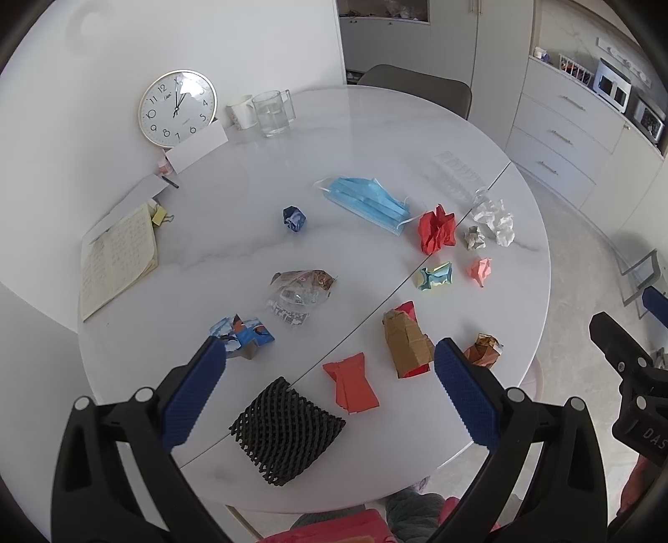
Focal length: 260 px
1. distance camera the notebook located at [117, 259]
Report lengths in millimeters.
Somewhere near 454 mm.
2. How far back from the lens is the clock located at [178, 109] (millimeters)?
546 mm or so.
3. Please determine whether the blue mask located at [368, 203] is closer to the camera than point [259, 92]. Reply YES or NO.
YES
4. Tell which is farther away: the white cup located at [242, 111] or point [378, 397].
the white cup located at [242, 111]
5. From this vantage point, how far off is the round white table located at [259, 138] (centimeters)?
I'd say 64.8 cm.
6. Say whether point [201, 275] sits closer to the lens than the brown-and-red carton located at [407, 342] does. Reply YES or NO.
NO
